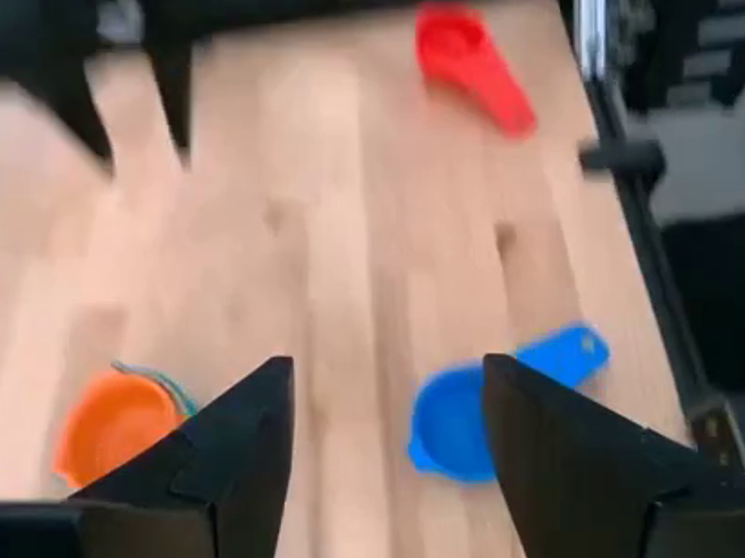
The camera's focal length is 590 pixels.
Question: With x growing to the right, is centre_x minus the orange measuring cup at (124,415)'s x less than zero?
Answer: no

Question: Suppose a hand presses on the camera-view left side of the blue measuring cup at (568,355) and shoves it sideways; will the blue measuring cup at (568,355) go toward the gripper or away from the gripper?
Answer: away from the gripper

Question: If you were aiming the camera, would you swing it left or right to put the orange measuring cup at (124,415) dead centre?
Answer: left

